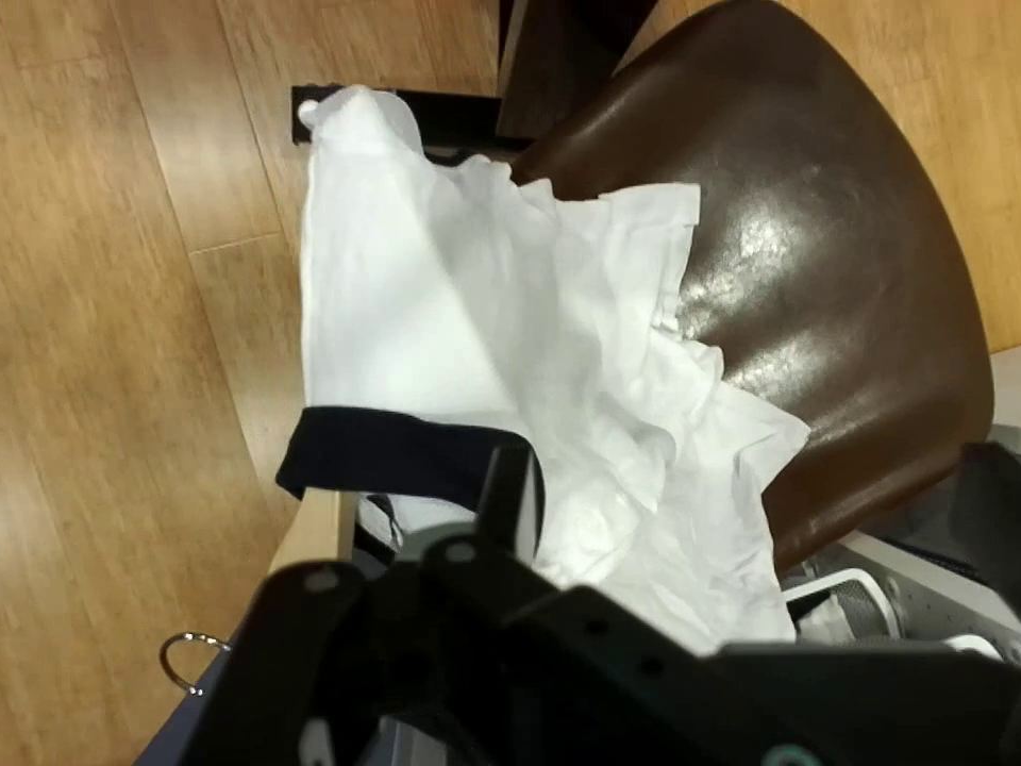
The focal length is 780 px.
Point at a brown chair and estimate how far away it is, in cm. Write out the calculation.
Location: (835, 245)
Edges: (641, 54), (931, 486)
Span in pixels = √((931 − 641)² + (486 − 54)²) = 520 px
Actual span ≈ 53.8 cm
Depth = focal length × actual span ÷ span in pixels = 780 × 53.8 ÷ 520 = 80.7 cm
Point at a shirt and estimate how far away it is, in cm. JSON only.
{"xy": [420, 310], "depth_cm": 35.8}
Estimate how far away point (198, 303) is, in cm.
112.5
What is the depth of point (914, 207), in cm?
82.2
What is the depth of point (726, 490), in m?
0.764
